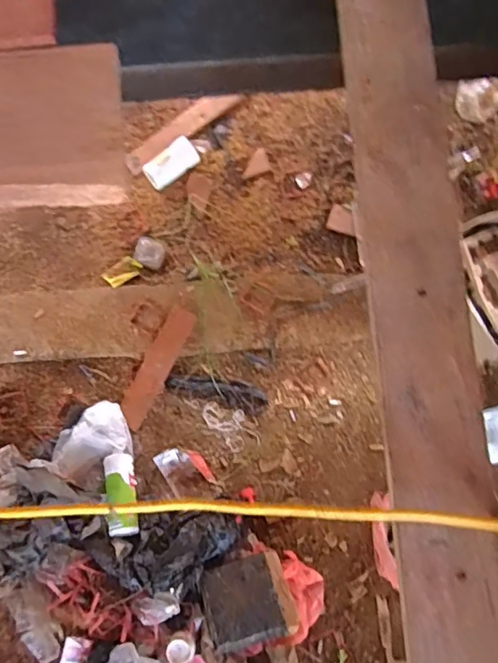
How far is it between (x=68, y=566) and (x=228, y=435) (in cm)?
46.0

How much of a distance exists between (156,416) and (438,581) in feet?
3.23

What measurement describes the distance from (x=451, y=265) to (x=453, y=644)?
33.8 centimetres

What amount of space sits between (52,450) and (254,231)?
735mm

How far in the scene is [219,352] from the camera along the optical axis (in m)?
1.43

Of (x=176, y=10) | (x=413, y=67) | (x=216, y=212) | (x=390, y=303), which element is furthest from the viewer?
(x=216, y=212)

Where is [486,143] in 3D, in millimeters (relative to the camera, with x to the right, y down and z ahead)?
(605, -473, 1547)

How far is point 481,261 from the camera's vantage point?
4.303ft

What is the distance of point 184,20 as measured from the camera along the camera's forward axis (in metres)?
0.80

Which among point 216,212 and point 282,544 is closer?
point 282,544

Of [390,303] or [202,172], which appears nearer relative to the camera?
[390,303]

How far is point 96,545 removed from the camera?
4.070 feet

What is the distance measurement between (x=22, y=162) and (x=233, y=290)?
88.9 cm

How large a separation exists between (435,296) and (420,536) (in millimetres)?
219

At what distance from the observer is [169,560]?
1194 mm

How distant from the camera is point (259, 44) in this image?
841 millimetres

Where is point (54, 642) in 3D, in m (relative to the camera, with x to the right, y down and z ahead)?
(-0.425, 0.680, 1.206)

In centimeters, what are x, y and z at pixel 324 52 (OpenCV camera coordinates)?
(10.2, -37.4, 83.8)

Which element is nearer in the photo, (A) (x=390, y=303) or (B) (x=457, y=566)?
(B) (x=457, y=566)

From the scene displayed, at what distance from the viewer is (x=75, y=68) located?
2.017 ft

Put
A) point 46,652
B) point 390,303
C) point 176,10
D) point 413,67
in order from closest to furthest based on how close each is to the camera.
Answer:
1. point 390,303
2. point 413,67
3. point 176,10
4. point 46,652

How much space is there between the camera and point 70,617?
1203mm

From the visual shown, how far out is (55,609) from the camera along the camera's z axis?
1.22m
